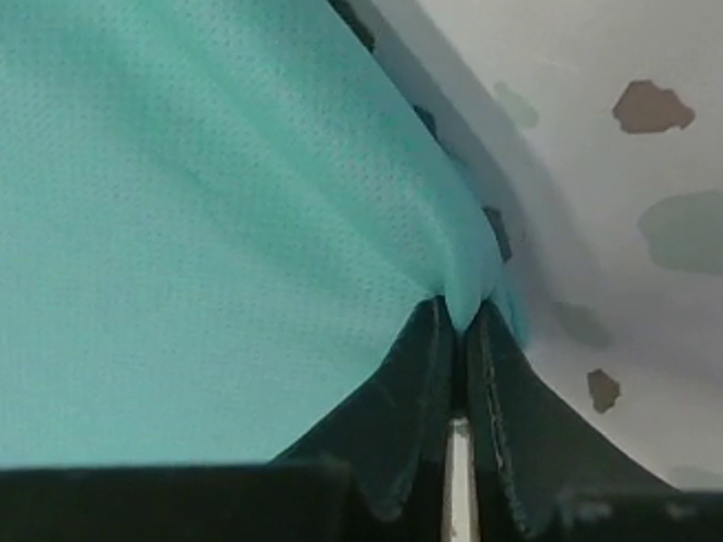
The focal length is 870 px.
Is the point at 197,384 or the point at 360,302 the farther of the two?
the point at 197,384

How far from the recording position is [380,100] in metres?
0.131

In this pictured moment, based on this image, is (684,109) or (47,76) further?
(47,76)

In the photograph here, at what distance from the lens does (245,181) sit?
0.482 ft

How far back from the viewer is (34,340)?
19.0 cm

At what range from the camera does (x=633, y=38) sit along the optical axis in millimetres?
113

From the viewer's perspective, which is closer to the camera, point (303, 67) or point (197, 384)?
point (303, 67)

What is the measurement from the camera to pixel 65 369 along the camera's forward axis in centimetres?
19.1

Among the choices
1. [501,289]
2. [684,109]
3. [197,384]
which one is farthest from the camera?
[197,384]

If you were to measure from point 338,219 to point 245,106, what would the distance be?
23 millimetres

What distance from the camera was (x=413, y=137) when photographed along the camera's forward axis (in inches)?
5.21

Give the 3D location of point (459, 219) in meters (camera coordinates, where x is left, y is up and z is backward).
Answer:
(-0.015, 0.008, -0.135)

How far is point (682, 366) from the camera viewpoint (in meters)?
0.141

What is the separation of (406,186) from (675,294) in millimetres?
46

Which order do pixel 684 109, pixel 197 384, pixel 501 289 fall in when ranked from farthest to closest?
pixel 197 384, pixel 501 289, pixel 684 109

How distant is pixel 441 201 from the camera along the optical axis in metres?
0.134

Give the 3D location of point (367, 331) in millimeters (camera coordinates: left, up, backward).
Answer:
(-1, -11, -155)

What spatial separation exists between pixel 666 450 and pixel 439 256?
0.058 m

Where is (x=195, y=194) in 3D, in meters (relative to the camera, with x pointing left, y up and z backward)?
(0.028, 0.013, -0.153)

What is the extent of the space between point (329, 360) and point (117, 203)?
0.155 feet

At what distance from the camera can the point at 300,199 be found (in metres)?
0.145

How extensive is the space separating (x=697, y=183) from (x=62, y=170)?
0.110 metres

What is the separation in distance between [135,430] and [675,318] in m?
0.117
